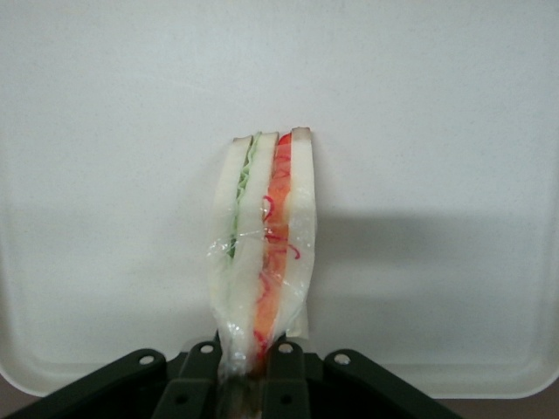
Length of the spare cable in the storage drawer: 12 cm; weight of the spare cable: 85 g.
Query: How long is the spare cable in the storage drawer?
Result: The spare cable is 12 cm long.
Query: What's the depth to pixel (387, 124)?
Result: 202 millimetres
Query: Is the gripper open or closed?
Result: Closed on the wrapped item.
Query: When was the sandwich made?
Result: The photo doesn't show when it was made, so I can't tell.
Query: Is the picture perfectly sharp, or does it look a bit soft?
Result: It looks a bit soft and slightly grainy rather than perfectly sharp.
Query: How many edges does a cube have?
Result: A cube has twelve edges.
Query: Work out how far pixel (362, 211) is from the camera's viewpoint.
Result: 210 millimetres
